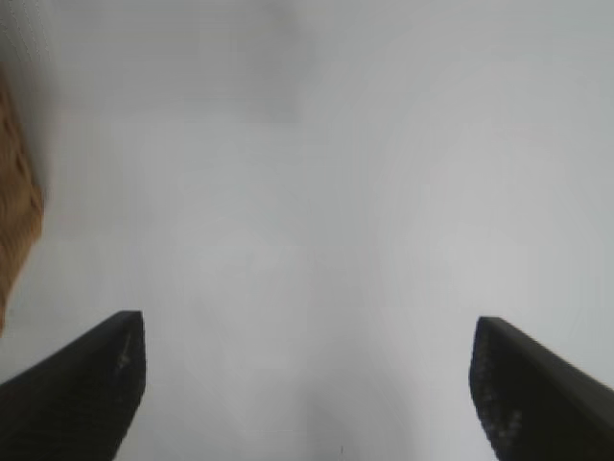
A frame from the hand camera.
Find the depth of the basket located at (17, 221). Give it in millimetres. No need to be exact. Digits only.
237
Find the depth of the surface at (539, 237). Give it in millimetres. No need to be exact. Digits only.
266
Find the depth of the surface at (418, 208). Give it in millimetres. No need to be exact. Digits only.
264
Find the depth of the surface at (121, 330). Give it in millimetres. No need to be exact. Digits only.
105
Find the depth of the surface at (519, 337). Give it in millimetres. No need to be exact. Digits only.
106
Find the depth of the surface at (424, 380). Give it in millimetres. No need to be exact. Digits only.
295
